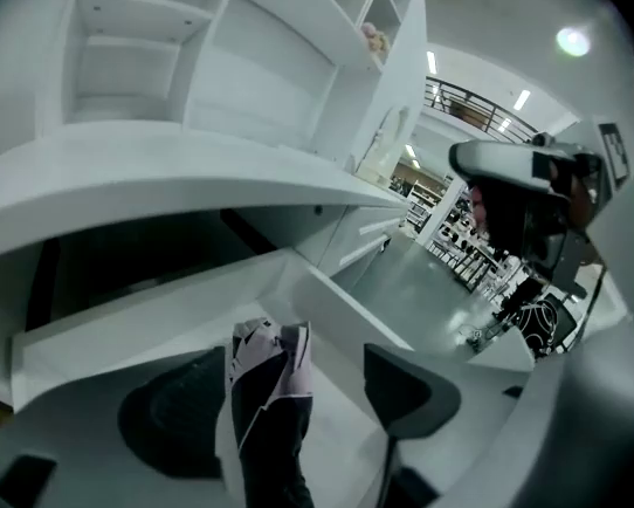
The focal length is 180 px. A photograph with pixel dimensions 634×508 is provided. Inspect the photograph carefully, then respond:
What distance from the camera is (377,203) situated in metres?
0.29

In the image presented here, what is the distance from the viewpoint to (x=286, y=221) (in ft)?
0.96

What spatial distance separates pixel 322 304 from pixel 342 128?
0.85 meters

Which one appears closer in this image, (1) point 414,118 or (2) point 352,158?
(2) point 352,158

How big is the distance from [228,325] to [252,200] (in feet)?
0.63

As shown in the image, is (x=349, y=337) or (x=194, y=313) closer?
(x=194, y=313)

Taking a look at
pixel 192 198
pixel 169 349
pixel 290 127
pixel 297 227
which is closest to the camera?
pixel 192 198

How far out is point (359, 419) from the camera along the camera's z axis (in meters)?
0.17

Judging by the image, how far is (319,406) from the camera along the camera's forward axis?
0.566ft

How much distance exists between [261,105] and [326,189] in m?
0.68

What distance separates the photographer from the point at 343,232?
0.26 metres

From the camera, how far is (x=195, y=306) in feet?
0.56

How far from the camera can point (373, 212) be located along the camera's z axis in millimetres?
314

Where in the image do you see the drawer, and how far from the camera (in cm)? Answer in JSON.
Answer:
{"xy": [144, 317], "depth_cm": 12.0}

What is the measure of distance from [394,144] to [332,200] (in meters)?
1.95

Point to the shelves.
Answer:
[214, 55]

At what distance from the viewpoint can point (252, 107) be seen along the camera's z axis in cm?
52.1

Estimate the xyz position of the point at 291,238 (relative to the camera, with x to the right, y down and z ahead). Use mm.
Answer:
(-42, -27, 292)

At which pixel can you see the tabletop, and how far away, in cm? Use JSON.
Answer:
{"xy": [156, 184], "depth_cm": 4.8}

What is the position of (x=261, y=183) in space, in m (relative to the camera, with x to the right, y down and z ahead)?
(-0.030, -0.039, 0.091)
